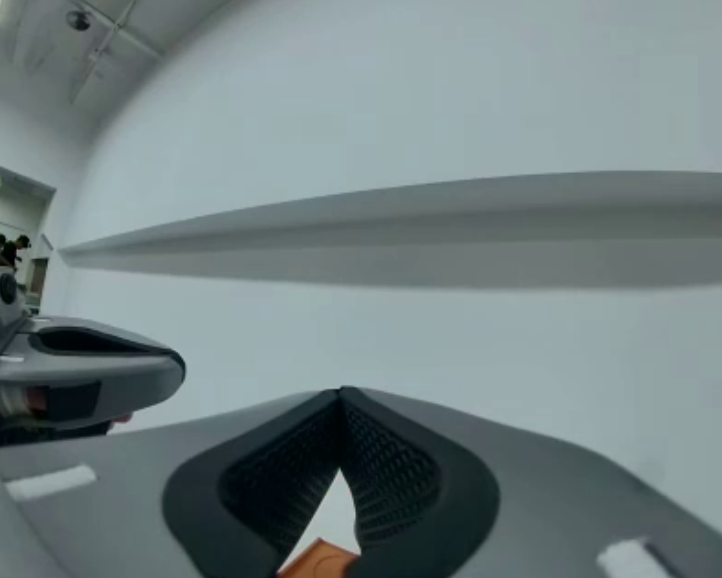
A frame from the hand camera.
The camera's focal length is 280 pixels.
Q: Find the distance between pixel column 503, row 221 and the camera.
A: 48.0 centimeters
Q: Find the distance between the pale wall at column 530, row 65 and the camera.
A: 33.5 centimeters
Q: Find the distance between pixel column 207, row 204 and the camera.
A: 62.7 centimeters
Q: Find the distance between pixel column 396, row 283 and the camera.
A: 55.6 centimeters
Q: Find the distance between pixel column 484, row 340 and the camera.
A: 47.3 centimeters
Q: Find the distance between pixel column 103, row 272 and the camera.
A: 133.3 centimeters
